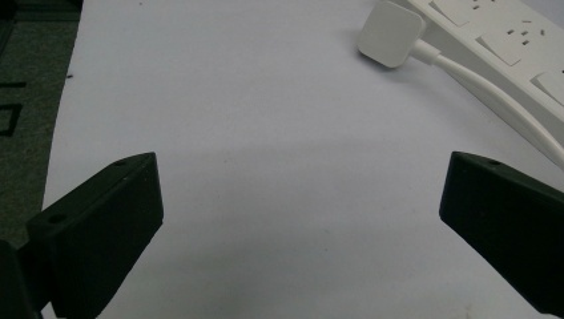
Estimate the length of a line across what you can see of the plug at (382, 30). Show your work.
True size ≈ 3.6 cm
Endpoints: (366, 22), (413, 45)
Size in the image = √((413 - 366)² + (45 - 22)²) = 52 px
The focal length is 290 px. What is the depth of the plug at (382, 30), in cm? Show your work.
Distance from the camera = focal length × true size / size in the image = 290 × 3.6 / 52 = 20.1 cm
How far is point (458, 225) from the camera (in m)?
0.087
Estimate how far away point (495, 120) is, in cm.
20.1
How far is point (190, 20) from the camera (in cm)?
21.8
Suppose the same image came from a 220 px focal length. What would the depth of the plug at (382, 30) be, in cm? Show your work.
Distance from the camera = focal length × true size / size in the image = 220 × 3.6 / 52 = 15.2 cm
